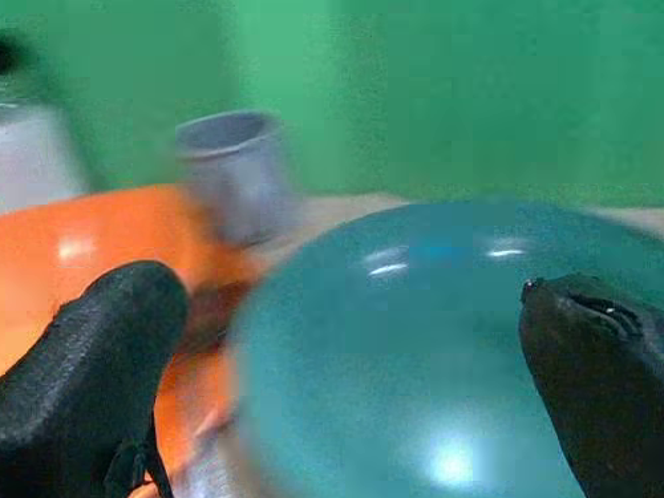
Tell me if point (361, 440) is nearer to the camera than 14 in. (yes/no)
Yes.

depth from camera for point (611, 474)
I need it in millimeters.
Depth: 74 mm.

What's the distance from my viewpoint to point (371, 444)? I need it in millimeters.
Point (371, 444) sits about 225 mm away.

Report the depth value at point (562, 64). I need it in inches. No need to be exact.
I'd say 14 in.

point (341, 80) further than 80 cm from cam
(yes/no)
No.

